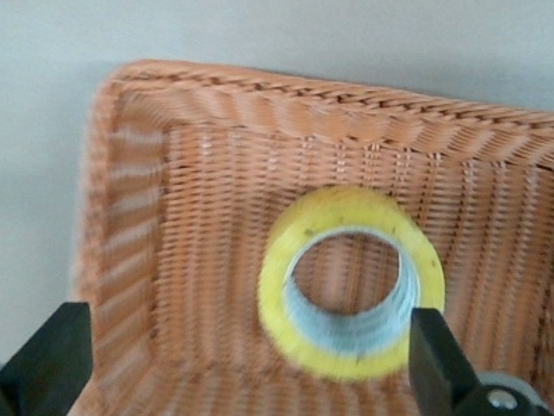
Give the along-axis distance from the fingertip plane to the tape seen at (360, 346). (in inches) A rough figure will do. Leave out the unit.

7

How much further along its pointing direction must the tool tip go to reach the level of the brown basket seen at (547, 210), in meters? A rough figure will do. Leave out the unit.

0.20

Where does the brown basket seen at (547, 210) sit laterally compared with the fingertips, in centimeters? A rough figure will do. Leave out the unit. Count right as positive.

19

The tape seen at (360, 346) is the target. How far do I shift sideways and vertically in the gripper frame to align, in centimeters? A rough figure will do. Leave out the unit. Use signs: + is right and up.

[6, -9]

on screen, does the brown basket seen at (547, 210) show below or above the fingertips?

above

